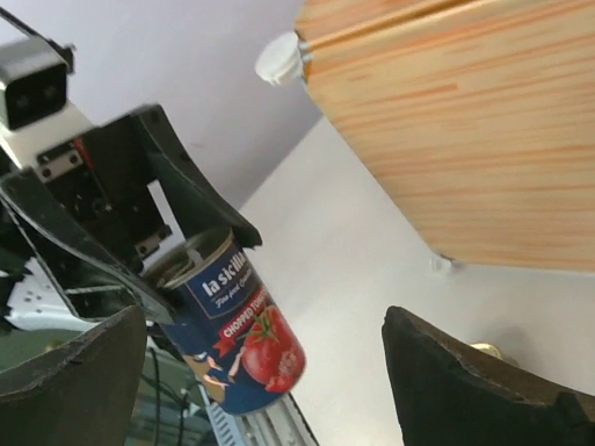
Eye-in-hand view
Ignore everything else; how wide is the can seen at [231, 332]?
6.8 centimetres.
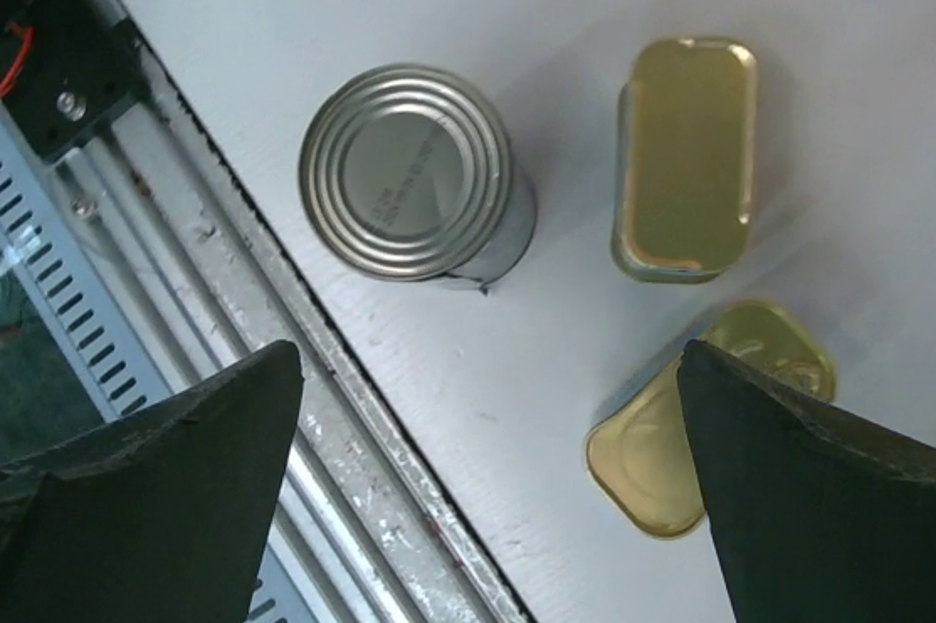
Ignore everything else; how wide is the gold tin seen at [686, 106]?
5.2 centimetres.
